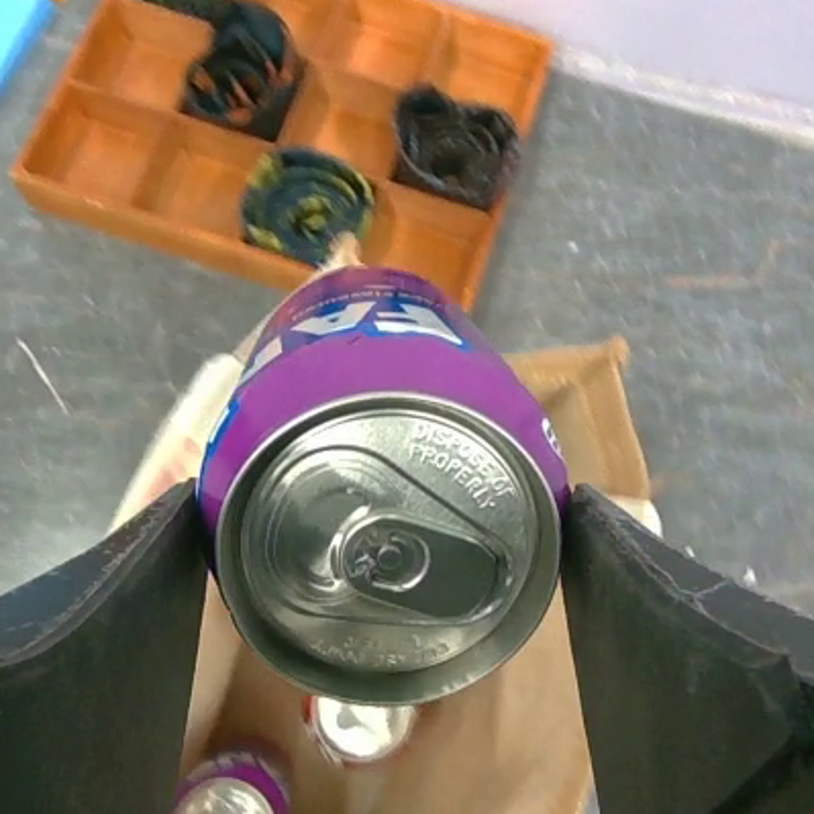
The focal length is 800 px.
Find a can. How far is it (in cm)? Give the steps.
Pixel: (384, 480)
Opposite edges: (232, 619), (516, 376)
Size in the image = √((516 − 232)² + (619 − 376)²) = 374 px
Actual size ≈ 5.9 cm
Distance from the camera = focal length × actual size ÷ size in the image = 800 × 5.9 ÷ 374 = 12.6 cm
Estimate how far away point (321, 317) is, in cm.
14.4
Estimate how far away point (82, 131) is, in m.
0.62
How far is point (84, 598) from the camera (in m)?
0.09
